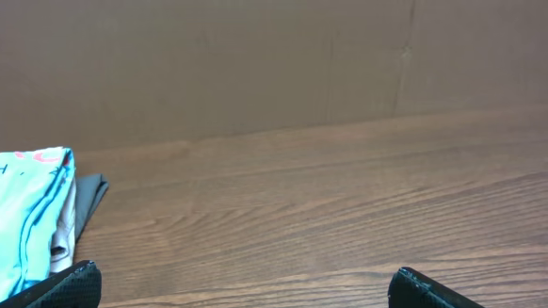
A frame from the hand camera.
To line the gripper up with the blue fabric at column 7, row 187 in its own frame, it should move 26.0 centimetres left and 8.8 centimetres down.
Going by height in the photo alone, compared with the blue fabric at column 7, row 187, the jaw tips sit lower.
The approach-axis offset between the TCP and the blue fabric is 21.4 centimetres.
